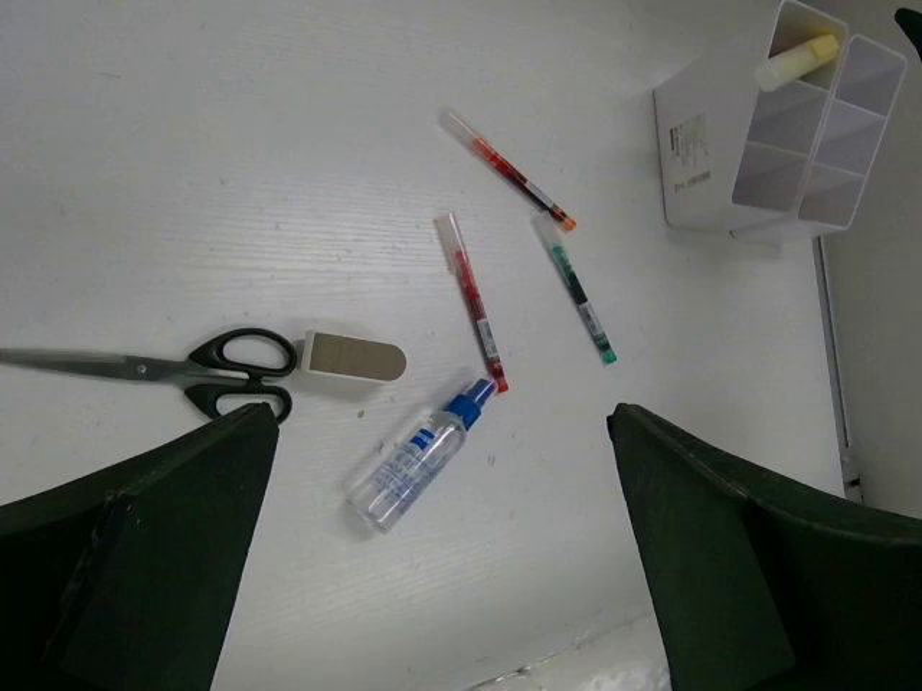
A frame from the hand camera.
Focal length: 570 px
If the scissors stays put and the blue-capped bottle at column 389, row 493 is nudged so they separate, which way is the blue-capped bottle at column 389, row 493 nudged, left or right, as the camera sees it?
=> right
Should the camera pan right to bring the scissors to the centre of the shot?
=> no
